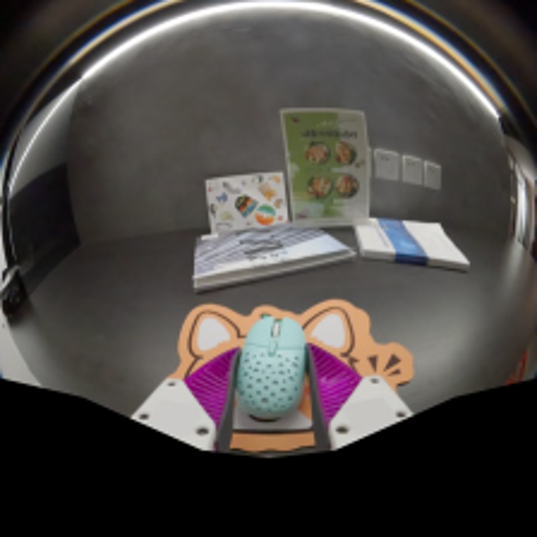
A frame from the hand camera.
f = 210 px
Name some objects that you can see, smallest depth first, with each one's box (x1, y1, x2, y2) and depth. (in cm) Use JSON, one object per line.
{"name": "orange cat-shaped mouse pad", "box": [163, 300, 415, 453], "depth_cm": 23.3}
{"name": "white book", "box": [192, 225, 357, 292], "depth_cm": 38.8}
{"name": "white book", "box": [355, 218, 470, 271], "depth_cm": 42.1}
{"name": "green menu poster", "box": [280, 108, 369, 225], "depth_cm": 43.1}
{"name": "white book", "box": [206, 173, 288, 235], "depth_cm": 53.6}

